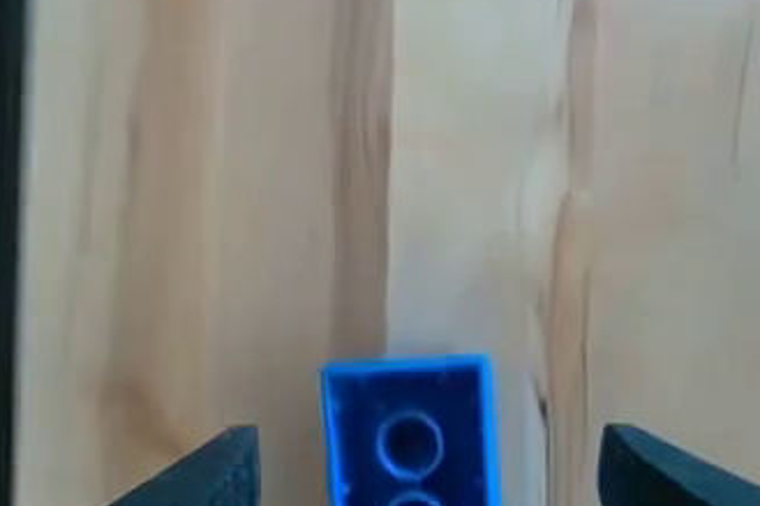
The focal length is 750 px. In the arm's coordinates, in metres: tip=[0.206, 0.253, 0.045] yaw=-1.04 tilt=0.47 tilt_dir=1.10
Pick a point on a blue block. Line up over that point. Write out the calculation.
Blue block: pixel (407, 407)
Going straight down, the gripper lands at: (463, 437)
Error right in the image ≈ -0.011 m
Error up in the image ≈ 0.005 m
Image right, in the arm's axes = (cos(yaw), sin(yaw)) = (cos(-1.04), sin(-1.04)) = (0.506, -0.862)
Image up, in the arm's axes = (-sin(yaw), cos(yaw)) = (0.862, 0.506)
Move = error right · image right + error up · image up = -0.011 · (0.506, -0.862) + 0.005 · (0.862, 0.506) = (-0.001, 0.012) m
New position = tip + move = (0.206, 0.253) + (-0.001, 0.012) = (0.205, 0.265) m
Distance to move = √((-0.001)² + 0.012²) = 0.012 m
Lined up before the move (within 0.02 m)? 0.012 < 0.02, so yes
